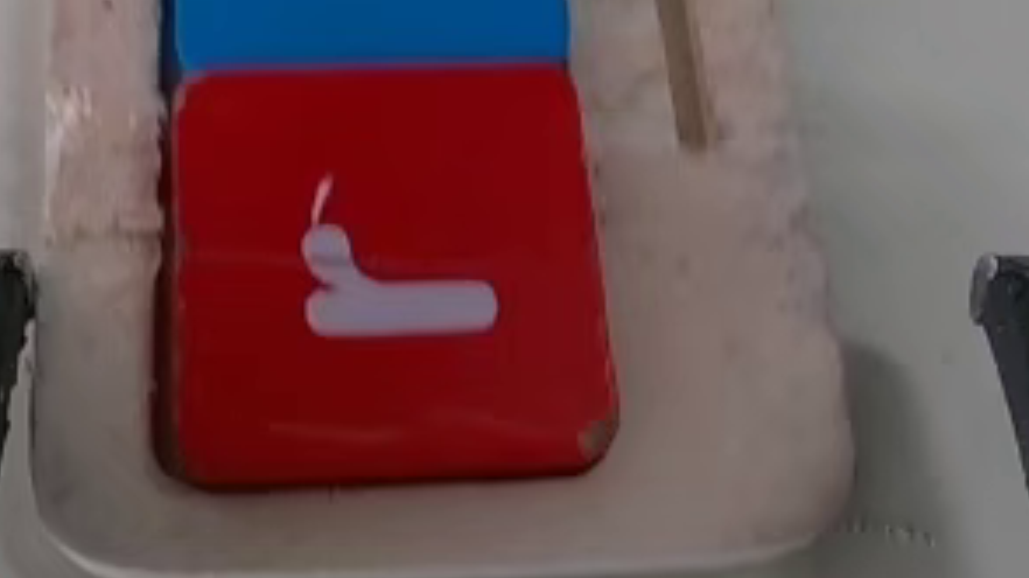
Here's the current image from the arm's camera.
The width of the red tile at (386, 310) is 3.1 cm.
